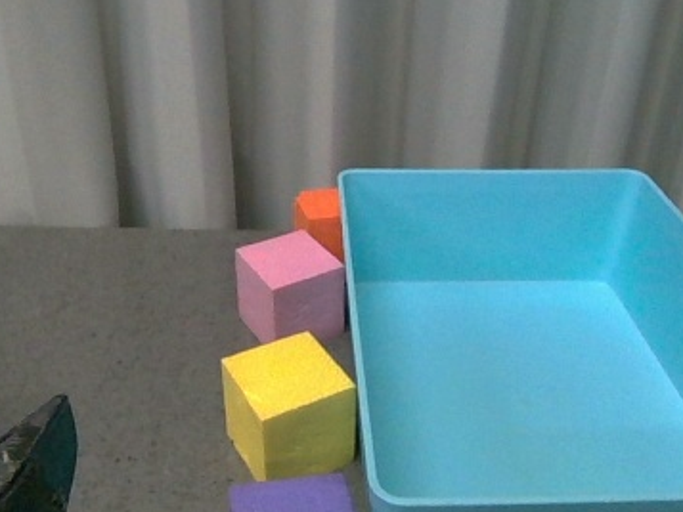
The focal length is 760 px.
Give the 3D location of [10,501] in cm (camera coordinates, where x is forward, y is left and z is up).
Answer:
(7.9, 3.5, -2.6)

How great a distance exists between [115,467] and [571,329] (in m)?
0.350

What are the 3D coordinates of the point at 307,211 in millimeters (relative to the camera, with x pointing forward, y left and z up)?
(621, 29, 37)

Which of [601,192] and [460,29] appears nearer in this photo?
[601,192]

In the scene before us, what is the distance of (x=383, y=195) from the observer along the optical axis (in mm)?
607

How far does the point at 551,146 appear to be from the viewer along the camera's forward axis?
73.5cm

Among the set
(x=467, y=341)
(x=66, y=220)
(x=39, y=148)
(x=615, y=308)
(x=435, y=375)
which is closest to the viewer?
(x=435, y=375)

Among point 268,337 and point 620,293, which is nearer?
point 268,337

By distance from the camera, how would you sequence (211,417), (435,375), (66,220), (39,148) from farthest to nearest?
(66,220) > (39,148) > (435,375) > (211,417)

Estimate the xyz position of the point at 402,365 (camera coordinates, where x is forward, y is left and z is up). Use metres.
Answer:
(0.550, -0.043, -0.079)

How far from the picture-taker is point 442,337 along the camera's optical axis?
581 millimetres

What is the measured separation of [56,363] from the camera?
54.4 cm

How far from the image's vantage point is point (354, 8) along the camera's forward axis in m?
0.644

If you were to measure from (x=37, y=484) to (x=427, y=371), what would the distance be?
0.474 metres

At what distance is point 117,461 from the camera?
466 millimetres

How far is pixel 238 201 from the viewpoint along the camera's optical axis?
2.489 ft

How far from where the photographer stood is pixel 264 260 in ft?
1.809

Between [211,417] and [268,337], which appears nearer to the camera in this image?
[211,417]

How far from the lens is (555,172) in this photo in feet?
1.979

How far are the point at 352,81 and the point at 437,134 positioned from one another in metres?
0.097

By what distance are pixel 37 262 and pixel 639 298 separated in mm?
505

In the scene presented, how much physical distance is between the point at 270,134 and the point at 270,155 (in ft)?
0.072

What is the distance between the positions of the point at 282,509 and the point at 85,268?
0.368 m
